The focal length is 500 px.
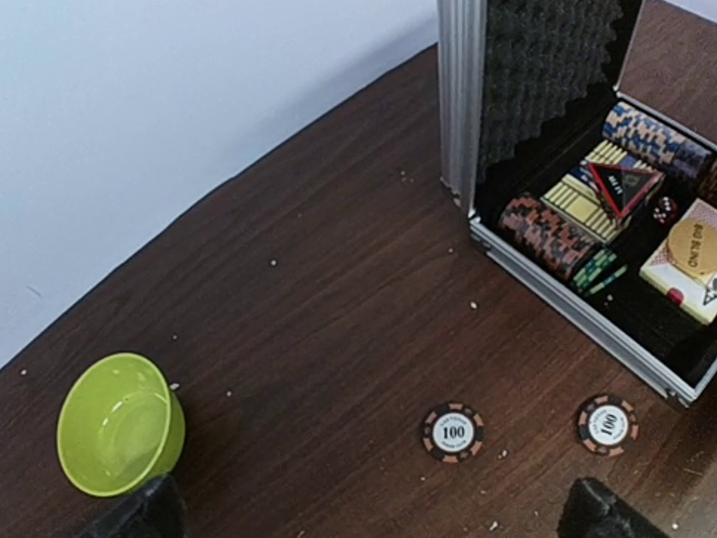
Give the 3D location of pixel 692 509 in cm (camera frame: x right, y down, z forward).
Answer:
(20.9, 15.3, 24.1)

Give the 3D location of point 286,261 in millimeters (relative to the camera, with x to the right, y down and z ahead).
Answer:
(-63, -6, 436)

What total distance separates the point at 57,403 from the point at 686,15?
2.821ft

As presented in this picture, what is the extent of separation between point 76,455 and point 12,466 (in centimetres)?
14.3

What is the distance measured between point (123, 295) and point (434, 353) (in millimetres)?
318

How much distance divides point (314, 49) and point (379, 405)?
0.36m

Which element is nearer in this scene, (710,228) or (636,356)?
(636,356)

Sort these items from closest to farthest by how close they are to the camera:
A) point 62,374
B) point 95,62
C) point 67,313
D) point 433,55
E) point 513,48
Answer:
point 513,48
point 95,62
point 62,374
point 67,313
point 433,55

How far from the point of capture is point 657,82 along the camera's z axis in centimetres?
44.1

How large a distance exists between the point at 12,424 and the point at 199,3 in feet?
1.50

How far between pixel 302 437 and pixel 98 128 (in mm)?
325

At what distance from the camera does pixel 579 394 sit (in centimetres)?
30.7

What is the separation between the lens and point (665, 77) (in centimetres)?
44.2

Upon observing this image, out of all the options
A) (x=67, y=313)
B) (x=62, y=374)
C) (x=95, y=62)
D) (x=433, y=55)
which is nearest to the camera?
(x=95, y=62)

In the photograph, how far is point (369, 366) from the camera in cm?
36.1

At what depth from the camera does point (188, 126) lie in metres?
0.46

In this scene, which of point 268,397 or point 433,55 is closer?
point 268,397

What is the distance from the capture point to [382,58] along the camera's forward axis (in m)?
0.55

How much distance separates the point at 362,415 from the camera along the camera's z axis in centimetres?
34.1

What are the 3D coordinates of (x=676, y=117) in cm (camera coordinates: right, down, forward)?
(31.5, -14.8, 40.9)

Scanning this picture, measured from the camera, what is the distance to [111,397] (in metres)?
0.37

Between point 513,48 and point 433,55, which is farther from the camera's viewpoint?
point 433,55

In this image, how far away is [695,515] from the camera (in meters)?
0.24
